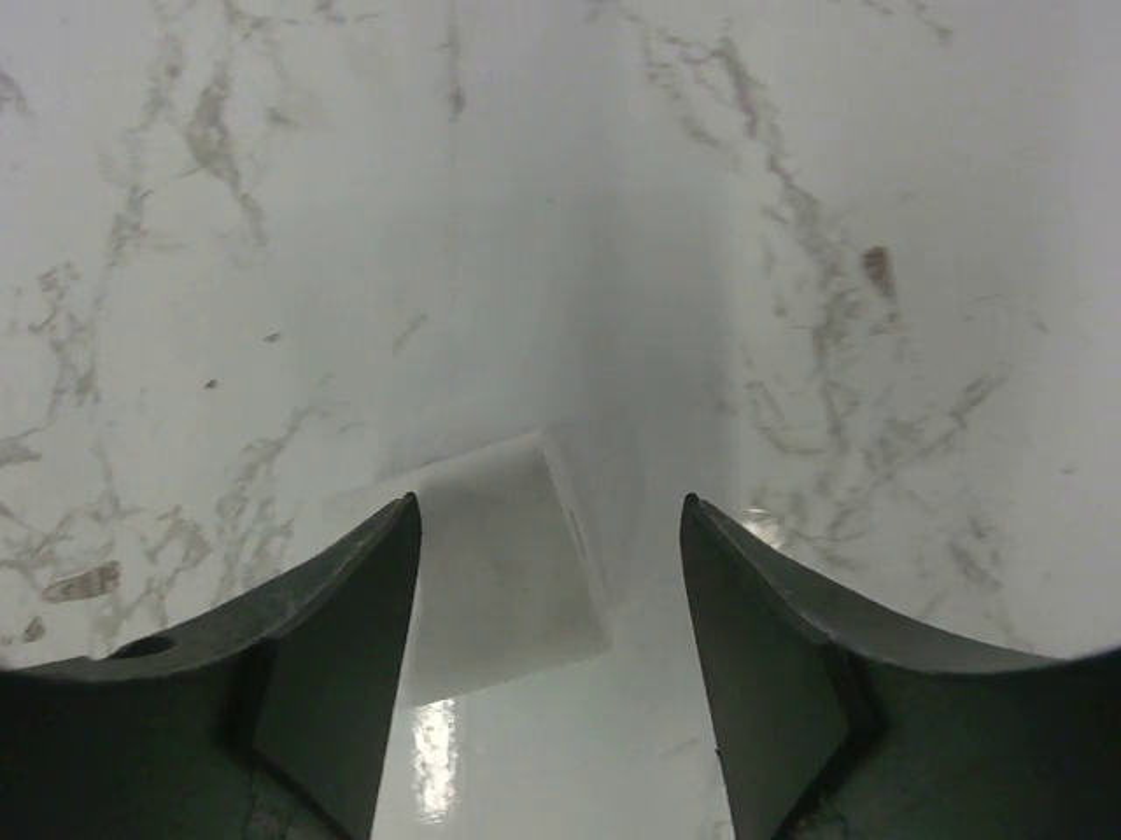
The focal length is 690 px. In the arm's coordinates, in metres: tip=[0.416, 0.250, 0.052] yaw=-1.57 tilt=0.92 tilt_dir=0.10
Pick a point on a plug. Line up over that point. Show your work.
Plug: pixel (510, 560)
Spot straight below the gripper: (566, 504)
Gap right in the image ≈ -0.016 m
Gap up in the image ≈ -0.015 m
Image right, in the arm's axes = (cos(yaw), sin(yaw)) = (cos(-1.57), sin(-1.57)) = (0.001, -1.000)
Image up, in the arm's axes = (-sin(yaw), cos(yaw)) = (1.000, 0.001)
Move = gap right × image right + gap up × image up = -0.016 × (0.001, -1.000) + (-0.015) × (1.000, 0.001) = (-0.015, 0.016) m
New position = tip + move = (0.416, 0.250) + (-0.015, 0.016) = (0.401, 0.266) m
Distance to move = √((-0.015)² + 0.016²) = 0.022 m
Lined up to begin with (within 0.02 m)? 0.022 ≥ 0.02, so no
